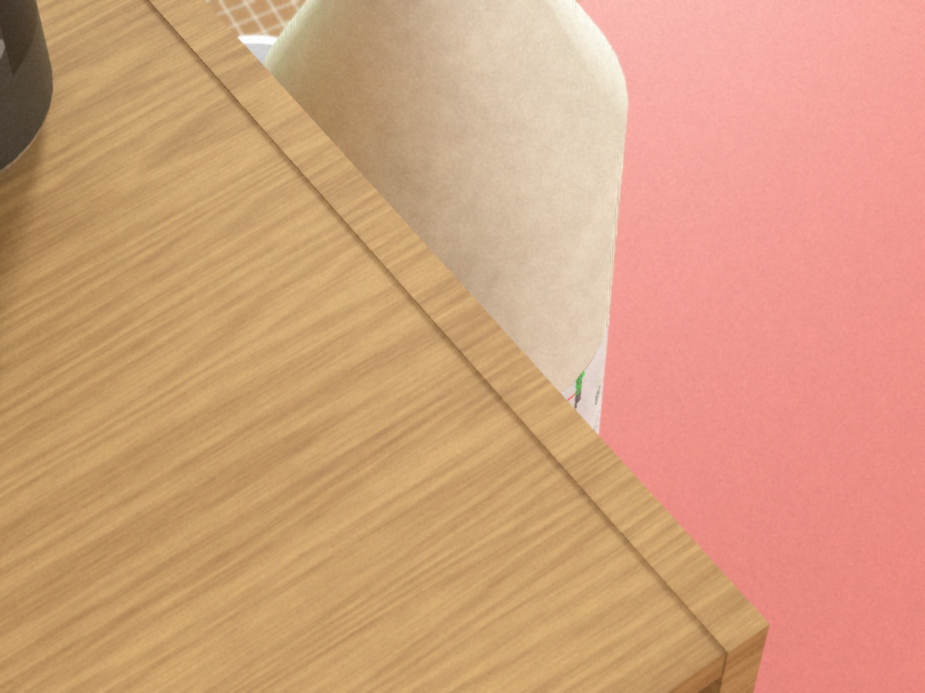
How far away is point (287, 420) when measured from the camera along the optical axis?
0.391 m

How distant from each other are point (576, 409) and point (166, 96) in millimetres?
192

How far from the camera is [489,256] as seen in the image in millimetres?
508

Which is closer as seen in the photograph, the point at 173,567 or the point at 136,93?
the point at 173,567

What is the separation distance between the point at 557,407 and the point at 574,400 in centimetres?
19.4

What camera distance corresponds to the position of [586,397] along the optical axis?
59.3 centimetres

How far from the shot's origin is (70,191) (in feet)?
1.375

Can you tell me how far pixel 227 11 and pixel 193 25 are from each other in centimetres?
144.3

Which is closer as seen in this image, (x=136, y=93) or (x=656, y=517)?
(x=656, y=517)

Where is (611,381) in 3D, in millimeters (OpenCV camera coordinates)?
(51, 12, 762)

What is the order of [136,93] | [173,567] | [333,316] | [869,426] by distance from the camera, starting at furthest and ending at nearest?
[869,426] > [136,93] > [333,316] > [173,567]

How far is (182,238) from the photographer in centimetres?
41.3

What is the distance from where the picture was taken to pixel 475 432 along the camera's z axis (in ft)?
1.277

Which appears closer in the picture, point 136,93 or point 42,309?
point 42,309

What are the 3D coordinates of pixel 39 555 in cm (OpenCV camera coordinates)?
(-7.1, 3.5, 37.6)

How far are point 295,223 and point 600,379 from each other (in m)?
0.202

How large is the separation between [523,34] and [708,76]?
36.1 centimetres

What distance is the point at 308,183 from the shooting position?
420mm

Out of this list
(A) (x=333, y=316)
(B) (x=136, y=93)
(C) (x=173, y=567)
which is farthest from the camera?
(B) (x=136, y=93)

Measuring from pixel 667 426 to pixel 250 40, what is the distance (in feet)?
0.616

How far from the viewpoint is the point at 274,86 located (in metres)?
0.433

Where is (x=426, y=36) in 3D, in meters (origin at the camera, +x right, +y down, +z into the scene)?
(-0.008, -0.066, 0.481)

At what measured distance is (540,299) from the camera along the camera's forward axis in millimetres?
532
